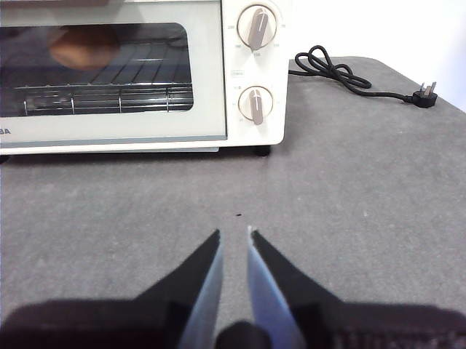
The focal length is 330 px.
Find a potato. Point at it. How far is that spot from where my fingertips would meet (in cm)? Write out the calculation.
Where the fingertips would meet: pixel (238, 236), depth: about 13.4 cm
Potato: pixel (84, 45), depth: about 31.4 cm
Forward = object depth - fingertip depth = 31.4 - 13.4 = 18.0 cm
Right of the fingertips: about -14.6 cm
Down from the fingertips: about -14.8 cm
Distance = sqrt(forward^2 + right^2 + down^2) = sqrt(18.0^2 + (-14.6)^2 + (-14.8)^2) = 27.5 cm
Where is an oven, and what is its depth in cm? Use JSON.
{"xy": [207, 80], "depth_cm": 33.8}
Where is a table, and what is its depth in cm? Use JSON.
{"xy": [349, 189], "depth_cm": 35.5}
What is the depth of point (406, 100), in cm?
55.0
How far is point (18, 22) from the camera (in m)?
0.291
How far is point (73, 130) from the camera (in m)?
0.360
